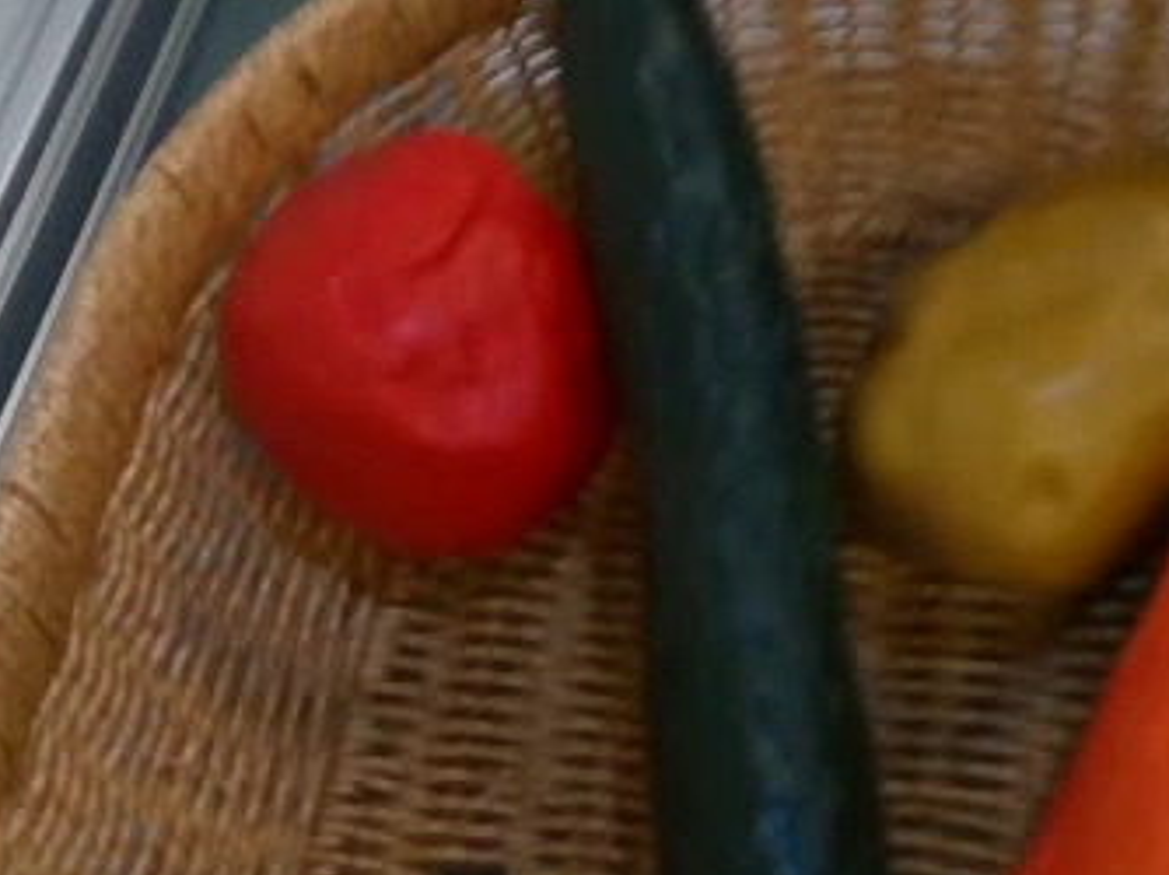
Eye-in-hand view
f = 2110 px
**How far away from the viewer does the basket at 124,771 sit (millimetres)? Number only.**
376

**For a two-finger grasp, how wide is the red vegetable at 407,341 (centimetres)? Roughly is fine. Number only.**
7

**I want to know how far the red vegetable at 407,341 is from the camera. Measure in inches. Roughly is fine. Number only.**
14

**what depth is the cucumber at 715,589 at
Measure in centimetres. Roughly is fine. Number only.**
34

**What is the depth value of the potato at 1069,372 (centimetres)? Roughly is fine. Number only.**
35

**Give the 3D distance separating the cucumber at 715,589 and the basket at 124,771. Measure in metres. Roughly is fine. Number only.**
0.11

